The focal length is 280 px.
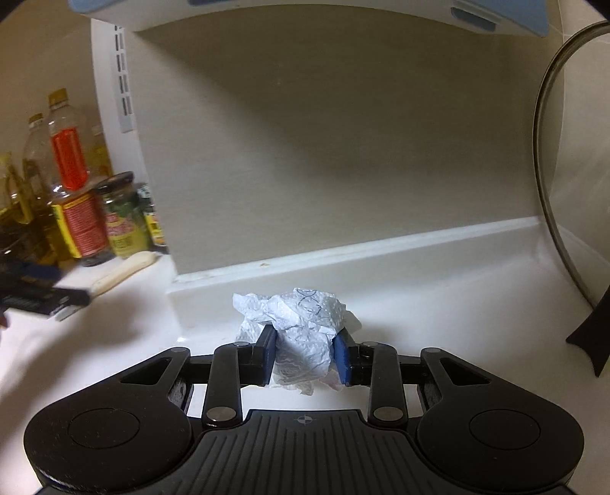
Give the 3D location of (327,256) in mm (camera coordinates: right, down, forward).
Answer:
(24, -5, 254)

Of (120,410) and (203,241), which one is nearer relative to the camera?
(120,410)

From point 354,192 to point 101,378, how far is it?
29.6 centimetres

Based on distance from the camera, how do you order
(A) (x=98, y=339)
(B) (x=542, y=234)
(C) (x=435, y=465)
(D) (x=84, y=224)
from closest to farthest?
(C) (x=435, y=465) → (A) (x=98, y=339) → (B) (x=542, y=234) → (D) (x=84, y=224)

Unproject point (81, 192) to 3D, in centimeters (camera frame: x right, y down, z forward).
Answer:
(-32.5, -10.4, 32.4)

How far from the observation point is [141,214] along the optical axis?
0.36 m

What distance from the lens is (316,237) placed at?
0.823ft

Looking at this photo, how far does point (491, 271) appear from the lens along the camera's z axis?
300 millimetres

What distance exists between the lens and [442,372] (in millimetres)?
71

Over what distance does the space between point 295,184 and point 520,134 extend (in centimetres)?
26.5

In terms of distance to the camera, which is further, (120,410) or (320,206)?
(320,206)

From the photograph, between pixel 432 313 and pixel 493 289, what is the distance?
0.312 ft

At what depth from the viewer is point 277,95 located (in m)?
0.18

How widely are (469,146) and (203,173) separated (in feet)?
0.80

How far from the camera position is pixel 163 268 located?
36.0 centimetres

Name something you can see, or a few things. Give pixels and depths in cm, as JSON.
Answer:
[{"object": "crumpled paper towel", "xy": [300, 324], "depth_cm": 13.3}]

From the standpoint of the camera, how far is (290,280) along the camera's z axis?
251 mm

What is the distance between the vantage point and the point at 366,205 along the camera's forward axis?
0.799 ft
